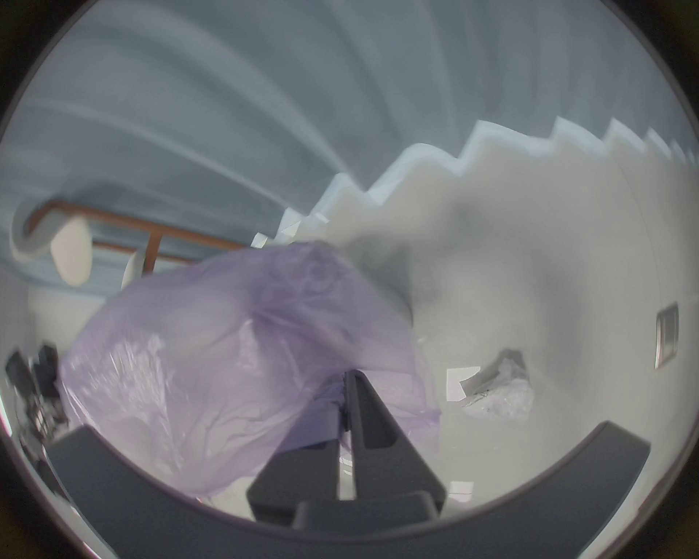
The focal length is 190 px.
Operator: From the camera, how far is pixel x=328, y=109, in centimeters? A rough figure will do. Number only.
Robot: 24
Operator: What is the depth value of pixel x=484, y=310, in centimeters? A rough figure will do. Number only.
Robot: 29
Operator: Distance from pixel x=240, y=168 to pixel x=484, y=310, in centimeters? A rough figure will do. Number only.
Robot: 56
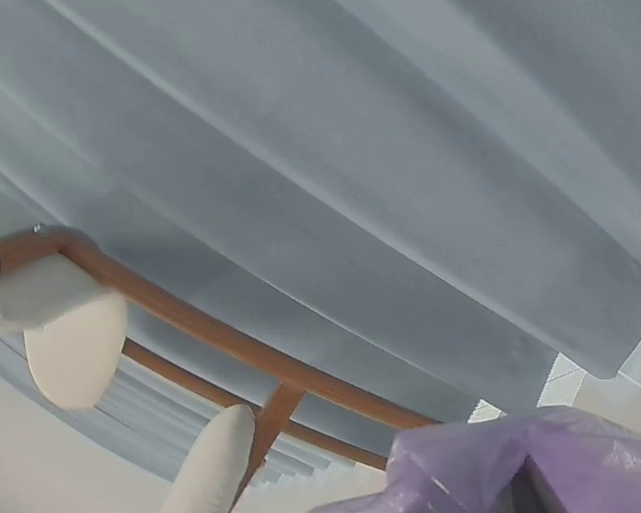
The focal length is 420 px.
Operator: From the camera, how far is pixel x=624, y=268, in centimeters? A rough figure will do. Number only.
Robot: 41
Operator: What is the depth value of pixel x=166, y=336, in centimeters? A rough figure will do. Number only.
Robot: 74
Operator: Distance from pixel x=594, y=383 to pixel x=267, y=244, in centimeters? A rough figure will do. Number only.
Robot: 50
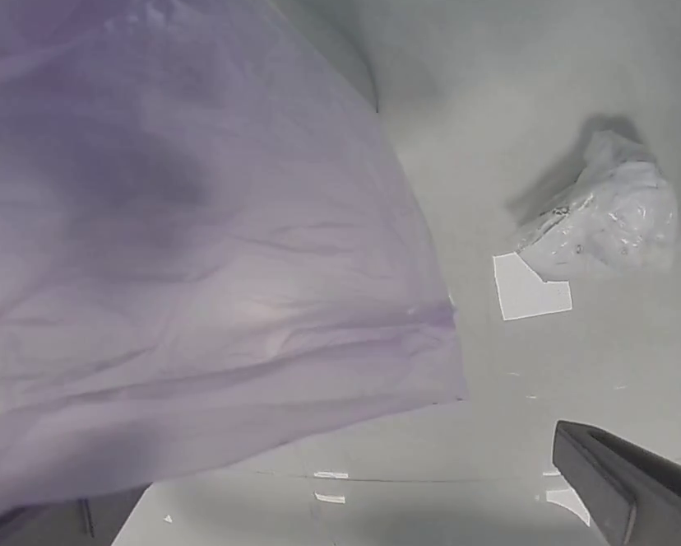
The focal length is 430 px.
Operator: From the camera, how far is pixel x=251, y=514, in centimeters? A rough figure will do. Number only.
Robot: 60
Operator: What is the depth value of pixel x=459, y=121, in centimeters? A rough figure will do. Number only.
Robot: 33
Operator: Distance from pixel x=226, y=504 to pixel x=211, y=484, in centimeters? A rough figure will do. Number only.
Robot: 4
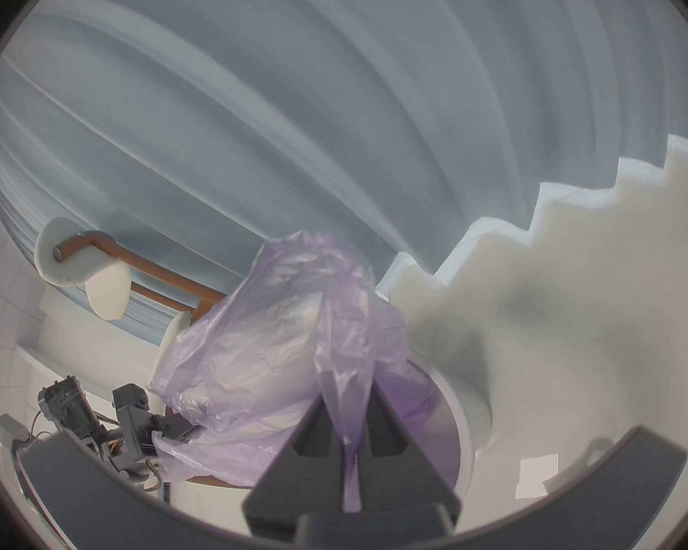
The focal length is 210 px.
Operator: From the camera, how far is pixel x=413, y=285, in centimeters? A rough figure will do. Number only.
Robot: 52
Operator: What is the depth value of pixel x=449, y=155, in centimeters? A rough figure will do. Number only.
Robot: 29
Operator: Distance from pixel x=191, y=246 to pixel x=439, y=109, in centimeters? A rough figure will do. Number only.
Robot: 56
